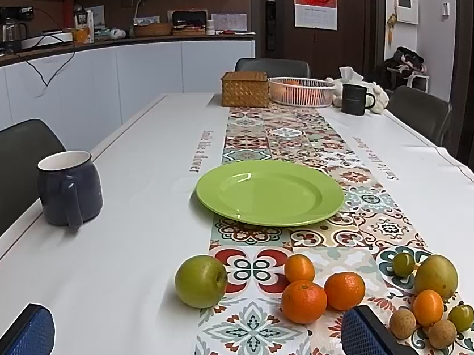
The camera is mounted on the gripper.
1. To have a horizontal scan of the image reach the dark blue mug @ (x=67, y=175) before the green apple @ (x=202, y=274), should it begin at the left or right edge?
1. right
2. left
2
2. If each half of the frame held a separate inventory, which half's inventory, left or right, would contain the dark blue mug?
1. right
2. left
2
3. Is this statement true or false: the dark blue mug is smaller than the orange @ (x=303, y=300) in real life?
1. true
2. false
2
4. With only the camera's flash lighting them and equally reflective surfaces, which should I tell someone will look brighter, the dark blue mug or the orange @ (x=303, y=300)?
1. the dark blue mug
2. the orange
2
5. If the dark blue mug were used as a stand-in for the size of the green apple, would that underestimate or overestimate the size of the green apple?
1. overestimate
2. underestimate
1
6. In the picture, if the green apple slid a little to the right, would the sideways gap between the green apple and the orange @ (x=303, y=300) widen?
1. yes
2. no
2
